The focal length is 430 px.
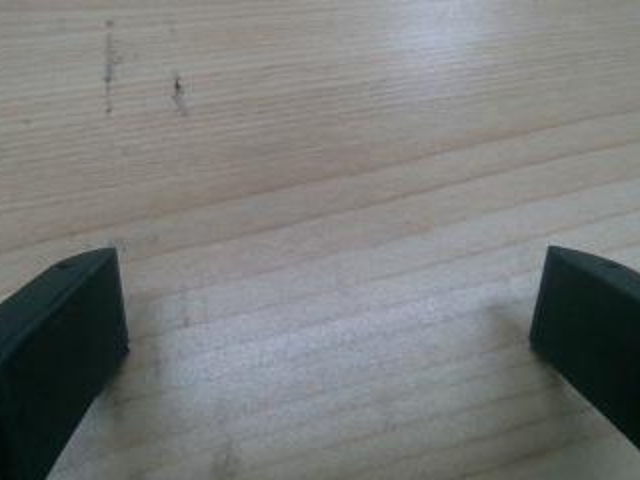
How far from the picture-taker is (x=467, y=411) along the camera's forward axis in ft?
0.31

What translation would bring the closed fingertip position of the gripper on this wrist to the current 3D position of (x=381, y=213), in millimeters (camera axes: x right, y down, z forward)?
(16, -14, 2)

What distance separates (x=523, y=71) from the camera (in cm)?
14.3

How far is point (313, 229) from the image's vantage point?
4.37 inches

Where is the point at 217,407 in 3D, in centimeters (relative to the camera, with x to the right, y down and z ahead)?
(-2.2, 3.6, 9.0)

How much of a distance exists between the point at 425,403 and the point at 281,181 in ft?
0.21

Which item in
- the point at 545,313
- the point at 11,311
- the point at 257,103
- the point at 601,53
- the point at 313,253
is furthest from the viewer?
the point at 601,53

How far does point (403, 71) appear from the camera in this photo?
139 mm

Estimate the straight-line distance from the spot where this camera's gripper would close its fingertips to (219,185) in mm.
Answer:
35

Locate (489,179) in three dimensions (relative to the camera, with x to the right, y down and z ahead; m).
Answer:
(0.046, -0.017, 0.123)

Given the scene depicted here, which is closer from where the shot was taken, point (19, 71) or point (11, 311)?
point (11, 311)

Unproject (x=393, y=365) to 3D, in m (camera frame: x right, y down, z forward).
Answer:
(0.016, 0.028, 0.098)

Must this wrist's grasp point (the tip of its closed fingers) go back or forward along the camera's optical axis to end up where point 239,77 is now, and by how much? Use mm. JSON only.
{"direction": "forward", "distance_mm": 19}

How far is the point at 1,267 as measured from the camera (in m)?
0.10

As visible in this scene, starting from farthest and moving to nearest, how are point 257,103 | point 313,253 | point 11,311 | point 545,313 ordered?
point 257,103
point 313,253
point 545,313
point 11,311

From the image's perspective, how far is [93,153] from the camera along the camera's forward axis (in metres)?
0.12

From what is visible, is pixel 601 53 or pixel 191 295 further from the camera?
pixel 601 53

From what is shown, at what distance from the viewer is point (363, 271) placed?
10.7 cm

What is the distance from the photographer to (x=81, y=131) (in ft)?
0.39

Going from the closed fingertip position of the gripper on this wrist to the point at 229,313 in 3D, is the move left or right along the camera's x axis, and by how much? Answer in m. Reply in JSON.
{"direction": "left", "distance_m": 0.021}

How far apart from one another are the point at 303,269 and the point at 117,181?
0.06 m

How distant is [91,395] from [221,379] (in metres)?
0.03

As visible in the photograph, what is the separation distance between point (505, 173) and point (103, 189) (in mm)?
110

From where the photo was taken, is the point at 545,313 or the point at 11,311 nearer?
the point at 11,311

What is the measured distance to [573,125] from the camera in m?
0.13

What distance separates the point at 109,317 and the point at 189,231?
3.6 centimetres

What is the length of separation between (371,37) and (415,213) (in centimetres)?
6.7
